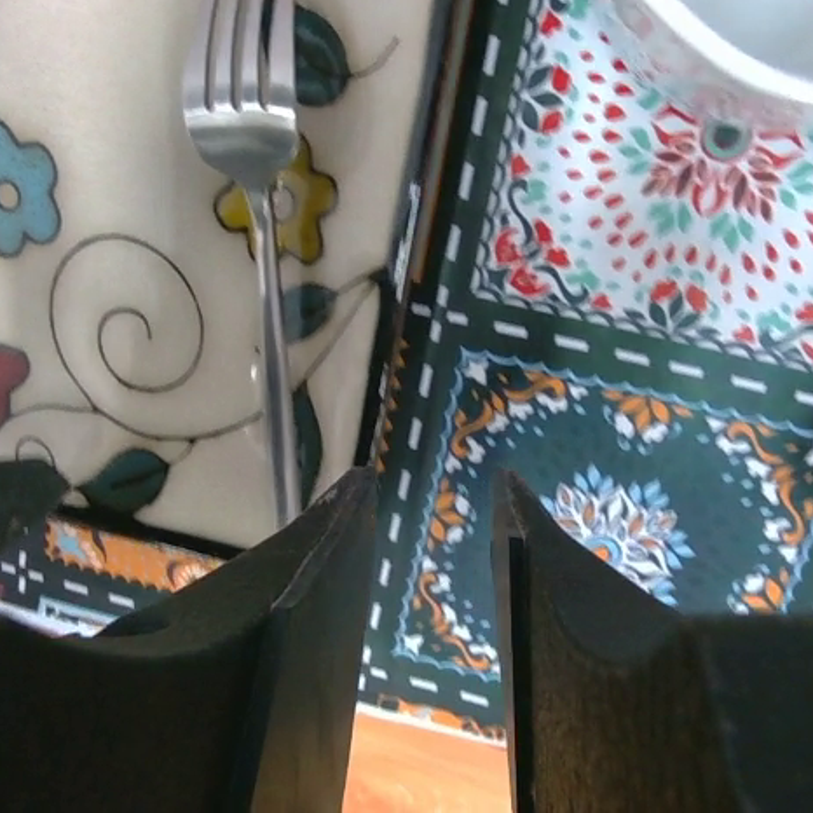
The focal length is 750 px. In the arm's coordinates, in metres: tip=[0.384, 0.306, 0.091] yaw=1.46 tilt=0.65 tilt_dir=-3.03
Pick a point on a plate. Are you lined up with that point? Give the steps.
Plate: pixel (79, 150)
Going straight down, the gripper lands at: (479, 408)
Offset right in the image ≈ -0.105 m
Offset up in the image ≈ 0.070 m
Image right, in the arm's axes = (cos(yaw), sin(yaw)) = (cos(1.46), sin(1.46)) = (0.111, 0.994)
Image up, in the arm's axes = (-sin(yaw), cos(yaw)) = (-0.994, 0.111)
Move = offset right × image right + offset up × image up = -0.105 × (0.111, 0.994) + 0.070 × (-0.994, 0.111) = (-0.081, -0.097) m
Goal = tip + move = (0.384, 0.306) + (-0.081, -0.097) = (0.303, 0.209) m
Distance to move = √((-0.081)² + (-0.097)²) = 0.126 m
Lined up (within 0.02 m)? 0.126 ≥ 0.02, so no
